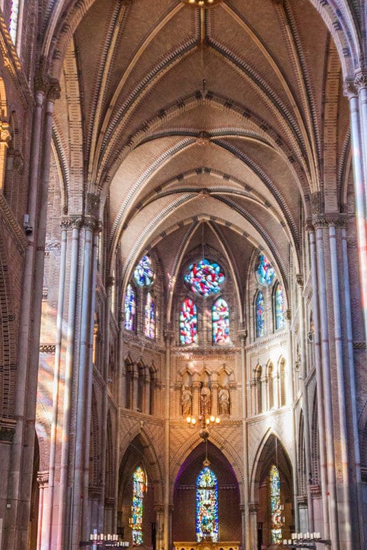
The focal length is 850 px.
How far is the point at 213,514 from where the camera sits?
151 feet

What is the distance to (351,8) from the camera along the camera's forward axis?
24164 millimetres

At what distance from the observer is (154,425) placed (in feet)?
146

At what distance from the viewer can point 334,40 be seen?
968 inches

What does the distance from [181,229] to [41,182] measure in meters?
24.8

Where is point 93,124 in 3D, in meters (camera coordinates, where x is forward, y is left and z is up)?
(31.63, 3.31, 5.58)

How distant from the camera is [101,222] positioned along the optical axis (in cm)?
3315

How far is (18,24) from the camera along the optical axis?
870 inches

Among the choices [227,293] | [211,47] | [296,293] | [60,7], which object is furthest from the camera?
[227,293]

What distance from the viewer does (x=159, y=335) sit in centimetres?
4645

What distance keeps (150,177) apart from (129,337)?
360 inches

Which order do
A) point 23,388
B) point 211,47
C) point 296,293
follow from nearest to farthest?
point 23,388
point 211,47
point 296,293

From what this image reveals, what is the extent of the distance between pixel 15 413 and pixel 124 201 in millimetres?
19935

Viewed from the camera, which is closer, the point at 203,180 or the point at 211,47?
the point at 211,47

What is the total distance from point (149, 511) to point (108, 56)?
2517cm

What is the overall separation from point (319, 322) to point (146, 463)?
18.7 m

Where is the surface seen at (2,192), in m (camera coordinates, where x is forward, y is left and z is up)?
(19.46, 4.12, 1.87)

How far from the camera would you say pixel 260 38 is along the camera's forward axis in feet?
101

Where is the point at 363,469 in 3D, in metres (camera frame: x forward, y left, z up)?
(27.53, -5.87, -6.34)

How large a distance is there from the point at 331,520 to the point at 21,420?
39.4 ft

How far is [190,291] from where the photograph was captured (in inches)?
1894

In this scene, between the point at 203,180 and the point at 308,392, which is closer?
the point at 308,392
